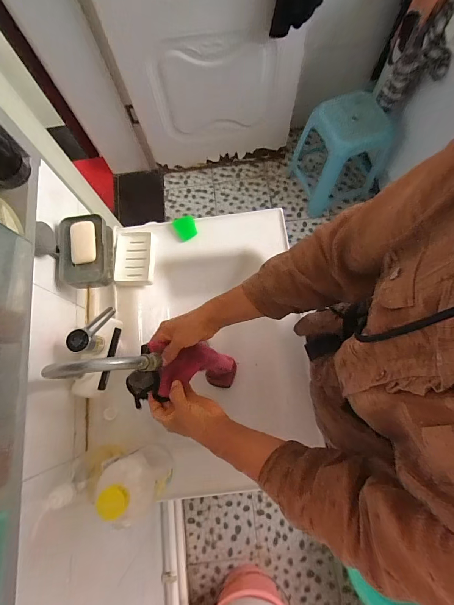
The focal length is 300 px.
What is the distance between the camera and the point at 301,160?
1.594m

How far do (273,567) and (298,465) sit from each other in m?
1.201

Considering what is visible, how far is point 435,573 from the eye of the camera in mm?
230

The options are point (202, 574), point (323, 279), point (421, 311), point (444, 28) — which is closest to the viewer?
point (421, 311)

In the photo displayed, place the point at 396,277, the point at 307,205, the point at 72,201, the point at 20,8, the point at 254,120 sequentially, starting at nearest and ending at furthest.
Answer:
the point at 396,277 < the point at 72,201 < the point at 20,8 < the point at 254,120 < the point at 307,205

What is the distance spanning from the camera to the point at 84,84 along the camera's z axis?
1.316 meters

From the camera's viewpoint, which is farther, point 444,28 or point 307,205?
point 307,205

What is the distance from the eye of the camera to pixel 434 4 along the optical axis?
36.79 inches

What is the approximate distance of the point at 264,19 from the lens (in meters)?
1.141

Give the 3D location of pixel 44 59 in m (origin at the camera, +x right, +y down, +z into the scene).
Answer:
(-0.768, -1.025, 1.261)

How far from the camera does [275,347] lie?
0.697 meters

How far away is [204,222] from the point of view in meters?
0.722

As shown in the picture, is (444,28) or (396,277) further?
(444,28)

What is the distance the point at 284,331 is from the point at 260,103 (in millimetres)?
1153

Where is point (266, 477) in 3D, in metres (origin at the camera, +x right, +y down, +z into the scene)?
(0.052, 0.228, 0.391)

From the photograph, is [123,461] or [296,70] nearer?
[123,461]

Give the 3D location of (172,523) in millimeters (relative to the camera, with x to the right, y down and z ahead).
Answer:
(-204, 833, 1127)

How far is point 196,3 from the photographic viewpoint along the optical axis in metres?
0.978

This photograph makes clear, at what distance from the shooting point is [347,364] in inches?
14.50

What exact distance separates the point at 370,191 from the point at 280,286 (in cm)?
140.7

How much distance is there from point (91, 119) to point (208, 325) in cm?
147.6

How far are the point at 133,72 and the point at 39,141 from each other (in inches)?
35.67

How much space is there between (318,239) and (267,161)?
4.519 ft
